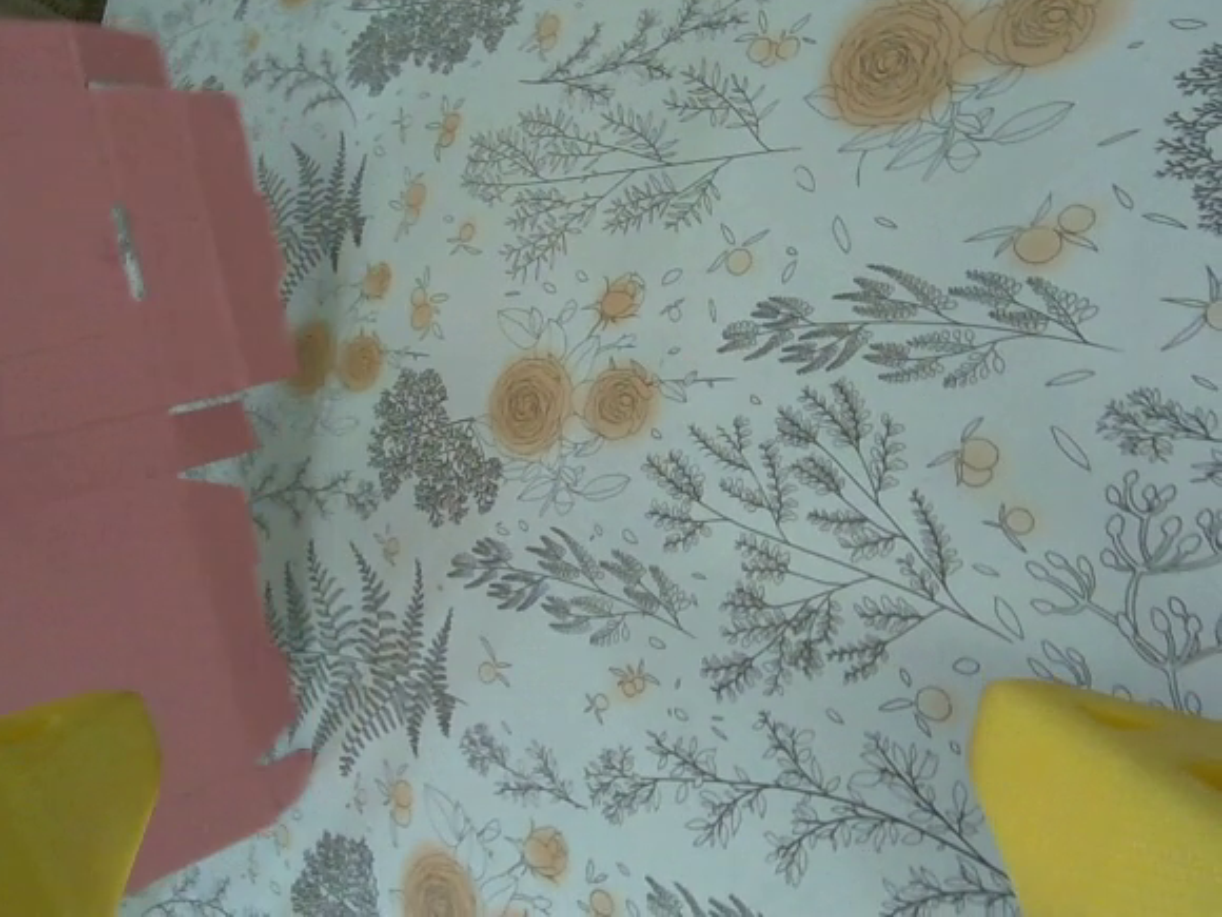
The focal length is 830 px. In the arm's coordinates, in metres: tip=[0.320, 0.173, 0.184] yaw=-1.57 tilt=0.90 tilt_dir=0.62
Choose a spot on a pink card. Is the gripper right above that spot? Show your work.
Pink card: at (49, 563)
Going straight down, the gripper lands at: (927, 658)
Offset right in the picture: about -0.271 m
Offset up in the picture: about 0.036 m
Picture right, in the arm's axes = (cos(yaw), sin(yaw)) = (cos(-1.57), sin(-1.57)) = (0.001, -1.000)
Picture up, in the arm's axes = (-sin(yaw), cos(yaw)) = (1.000, 0.001)
Move = offset right * picture right + offset up * picture up = -0.271 * (0.001, -1.000) + 0.036 * (1.000, 0.001) = (0.036, 0.271) m
New position = tip + move = (0.320, 0.173) + (0.036, 0.271) = (0.356, 0.444) m
Distance to move = sqrt(0.036^2 + 0.271^2) = 0.273 m
Lined up (within 0.02 m)? 0.273 >= 0.02, so no
